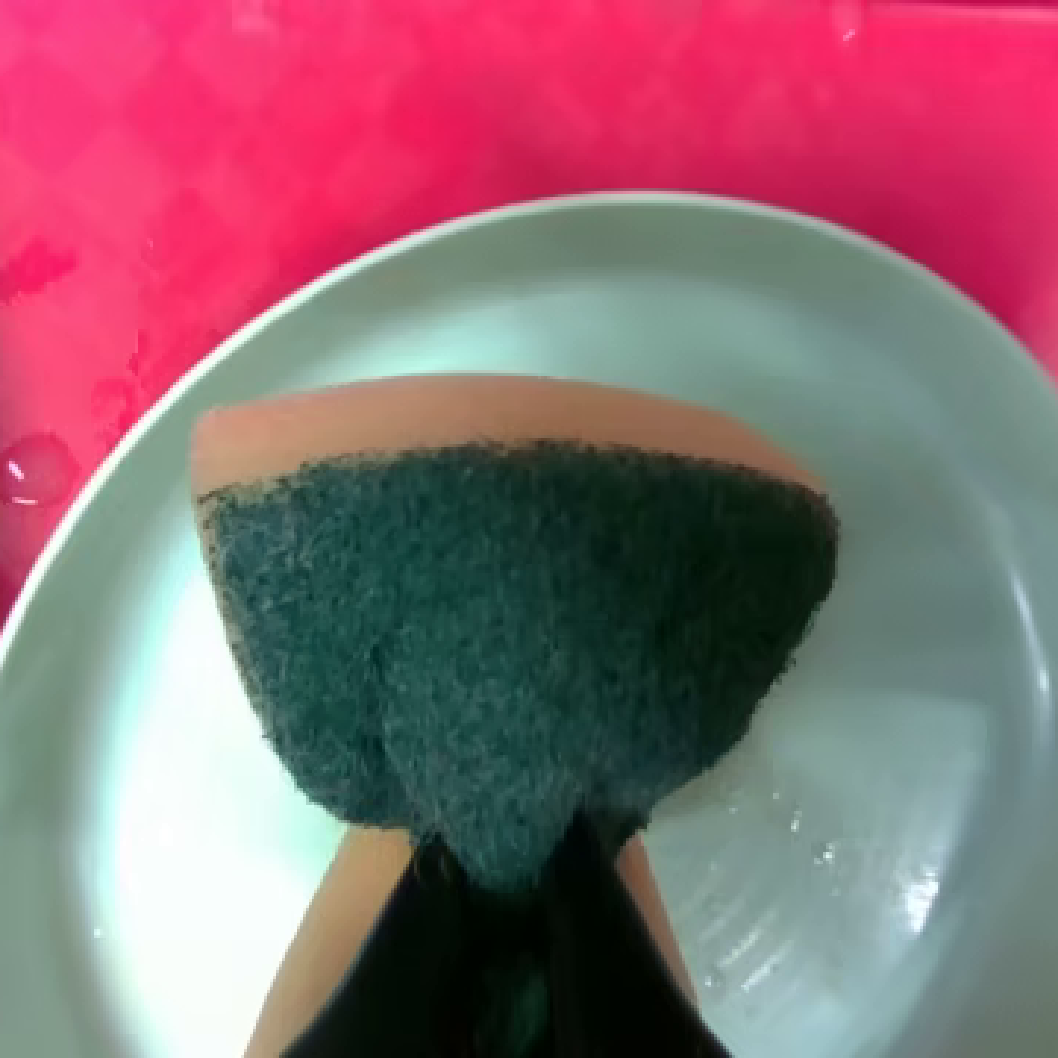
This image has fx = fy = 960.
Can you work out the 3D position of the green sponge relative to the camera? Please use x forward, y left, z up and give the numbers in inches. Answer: (3.3, 0.0, -0.3)
